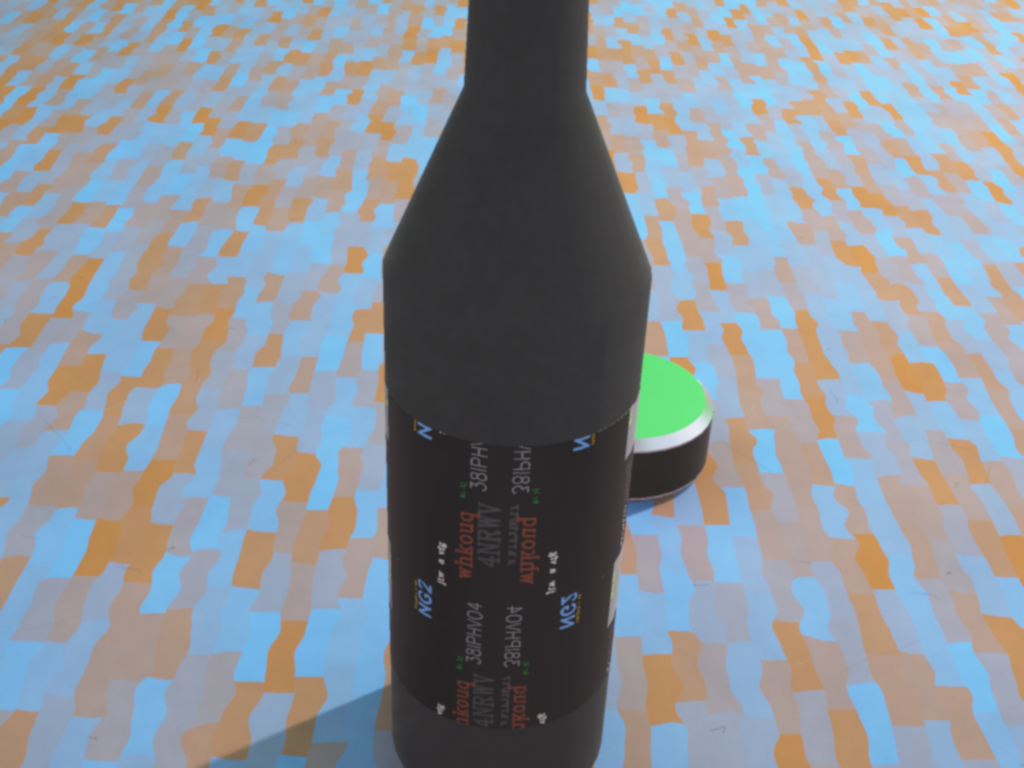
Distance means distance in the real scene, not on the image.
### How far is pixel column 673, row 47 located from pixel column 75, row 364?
That's roughly 70.0 centimeters.

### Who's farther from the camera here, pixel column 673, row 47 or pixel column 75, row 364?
Pixel column 673, row 47 is further away.

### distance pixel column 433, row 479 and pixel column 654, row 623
My estimate is 18.0 centimeters.

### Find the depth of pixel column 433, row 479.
Depth: 35.2 centimeters.

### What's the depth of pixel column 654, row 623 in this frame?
Looks like 49.8 centimeters.

